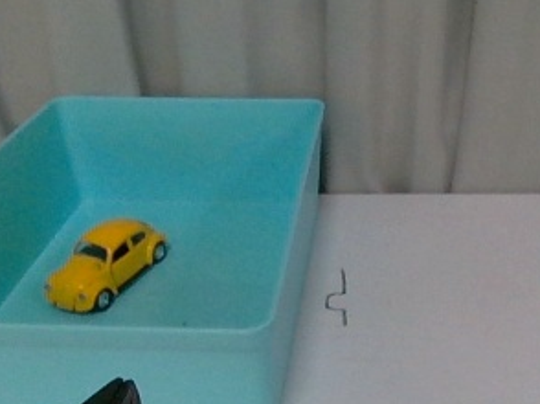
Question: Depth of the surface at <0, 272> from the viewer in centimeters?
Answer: 55.3 cm

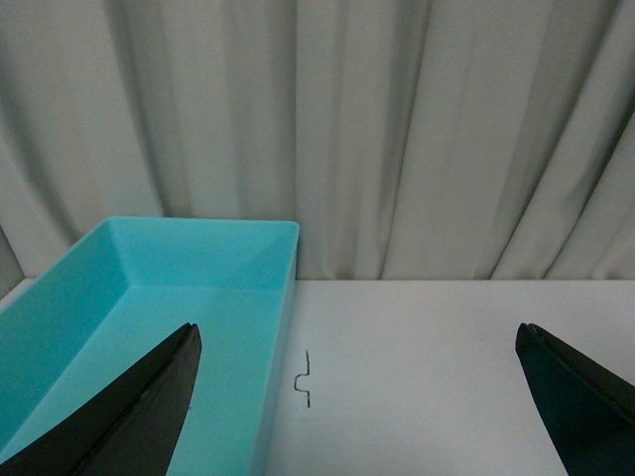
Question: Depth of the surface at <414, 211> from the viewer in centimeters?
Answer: 48.7 cm

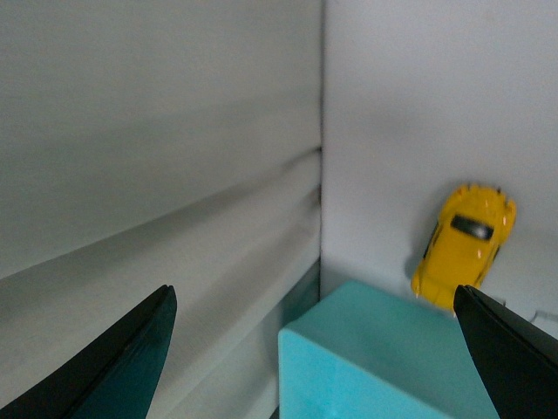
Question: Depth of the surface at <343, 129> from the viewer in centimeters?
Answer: 35.1 cm

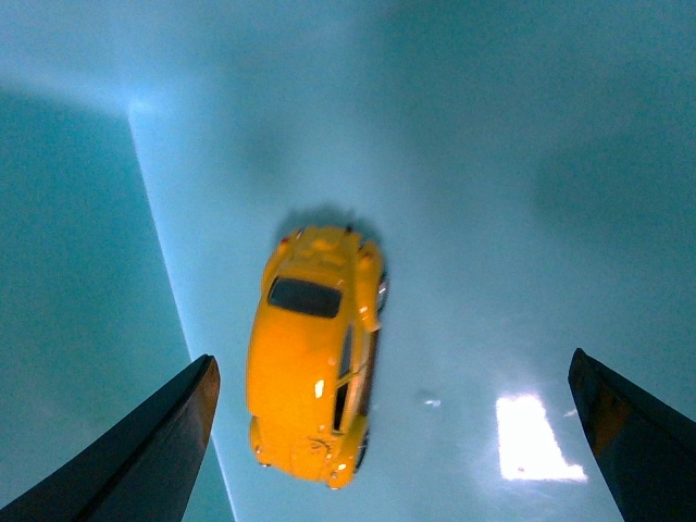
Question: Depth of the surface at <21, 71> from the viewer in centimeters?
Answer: 14.3 cm

